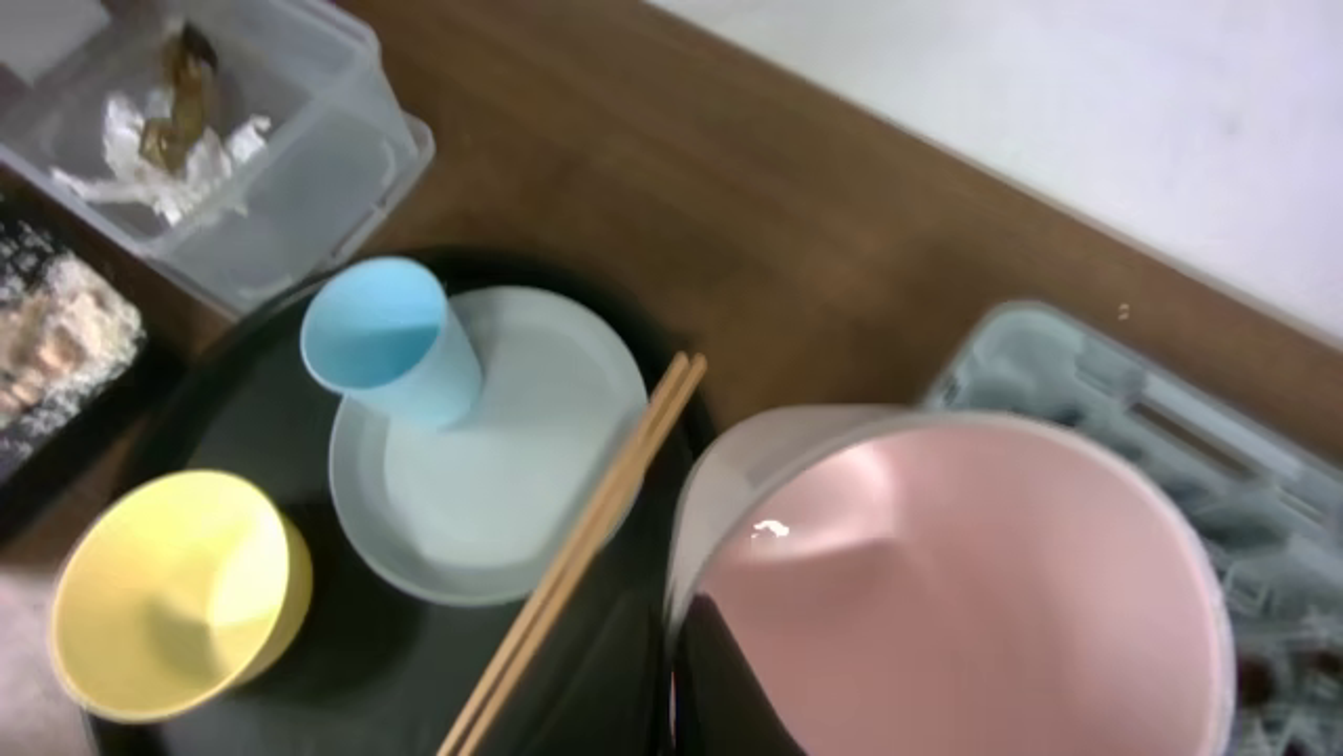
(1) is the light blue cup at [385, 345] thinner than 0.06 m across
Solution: no
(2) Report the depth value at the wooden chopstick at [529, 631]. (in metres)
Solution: ~0.347 m
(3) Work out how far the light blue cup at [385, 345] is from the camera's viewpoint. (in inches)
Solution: ~15.2 in
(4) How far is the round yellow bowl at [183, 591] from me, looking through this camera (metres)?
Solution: ~0.381 m
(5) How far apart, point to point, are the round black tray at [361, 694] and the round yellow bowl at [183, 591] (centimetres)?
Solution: ~12.3 cm
